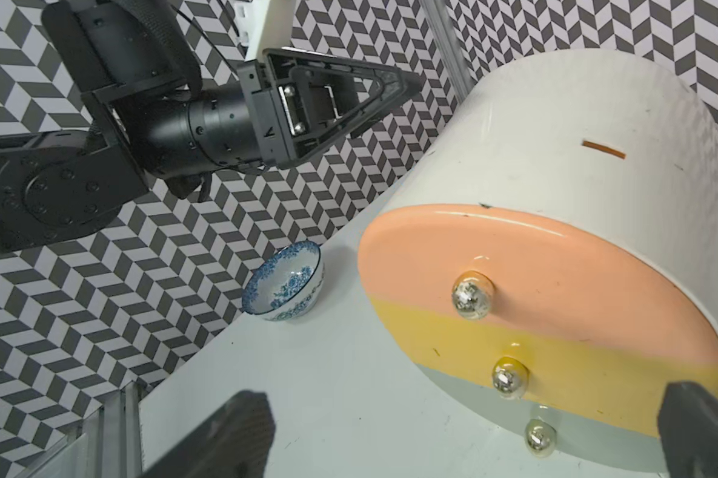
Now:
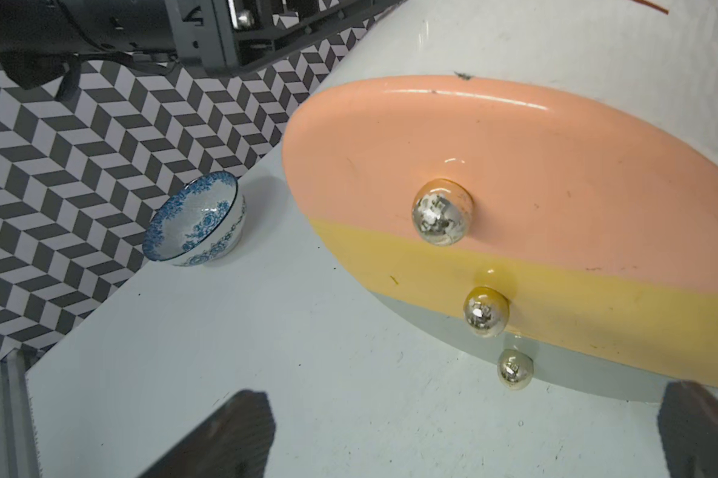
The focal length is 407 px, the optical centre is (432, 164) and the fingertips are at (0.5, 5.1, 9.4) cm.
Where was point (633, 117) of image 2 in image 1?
[593, 235]
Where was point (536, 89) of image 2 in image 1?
[530, 215]
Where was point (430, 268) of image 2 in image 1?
[465, 341]
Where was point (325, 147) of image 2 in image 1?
[389, 248]
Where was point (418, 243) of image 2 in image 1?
[456, 318]
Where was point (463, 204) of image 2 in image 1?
[487, 289]
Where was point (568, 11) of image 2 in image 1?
[554, 158]
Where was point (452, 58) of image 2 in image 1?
[477, 192]
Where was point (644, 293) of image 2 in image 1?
[625, 360]
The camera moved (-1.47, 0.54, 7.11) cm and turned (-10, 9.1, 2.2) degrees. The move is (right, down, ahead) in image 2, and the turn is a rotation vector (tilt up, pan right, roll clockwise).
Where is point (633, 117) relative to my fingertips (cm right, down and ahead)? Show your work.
Match in image 1: (593, 235)
Lens distortion: small
With the camera's turn undone = (593, 235) rotated by (10, -9.1, -2.2) degrees = (521, 157)
Shift in x = 521 - 633 = -112 px
Pixels from centre = 521 - 432 = 89 px
Depth = (focal length × move right - pixels from centre × move ahead) / shift = (407 × (-1.47) - 89 × 7.11) / (-112) = (-598.29 - 632.79) / (-112) = -1231.08 / (-112) = 11.0 cm
Right of the camera = (x - centre x) × depth / focal length = (633 - 432) × 11.0 / 407 = 5.4 cm
Down from the camera = (y - centre y) × depth / focal length = (117 - 164) × 11.0 / 407 = -1.3 cm
Offset = (right, down, depth) - fingertips = (5.4, -1.3, 11.0) - (0.5, 5.1, 9.4) = (4.9, -6.4, 1.6) cm
If I closed now, would that point be between the fingertips? no
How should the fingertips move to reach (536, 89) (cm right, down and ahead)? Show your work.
Match in image 1: (530, 215)
Lens distortion: small
With the camera's turn undone = (530, 215) rotated by (10, -9.1, -2.2) degrees = (464, 141)
Shift in x = 464 - 536 = -72 px
Pixels from centre = 464 - 432 = 32 px
Depth = (focal length × move right - pixels from centre × move ahead) / shift = (407 × (-1.47) - 32 × 7.11) / (-72) = (-598.29 - 227.52) / (-72) = -825.81 / (-72) = 11.5 cm
Right of the camera = (x - centre x) × depth / focal length = (536 - 432) × 11.5 / 407 = 2.9 cm
Down from the camera = (y - centre y) × depth / focal length = (89 - 164) × 11.5 / 407 = -2.1 cm
Offset = (right, down, depth) - fingertips = (2.9, -2.1, 11.5) - (0.5, 5.1, 9.4) = (2.4, -7.2, 2.1) cm
If I closed now, would that point be between the fingertips? no
